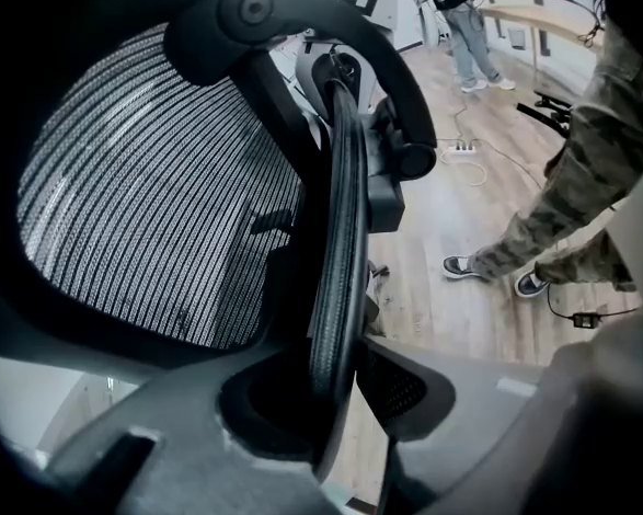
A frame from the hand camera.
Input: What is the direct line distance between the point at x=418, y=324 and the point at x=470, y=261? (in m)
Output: 0.408 metres.
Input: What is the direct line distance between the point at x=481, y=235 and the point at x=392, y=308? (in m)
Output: 0.614 metres.
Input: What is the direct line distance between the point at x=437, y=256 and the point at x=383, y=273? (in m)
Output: 0.314 metres.
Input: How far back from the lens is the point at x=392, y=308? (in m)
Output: 0.830 metres.
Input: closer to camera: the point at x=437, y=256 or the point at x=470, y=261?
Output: The point at x=470, y=261.
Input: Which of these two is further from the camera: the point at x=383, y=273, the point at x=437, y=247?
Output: The point at x=383, y=273.
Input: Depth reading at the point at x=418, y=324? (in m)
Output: 0.714 metres.
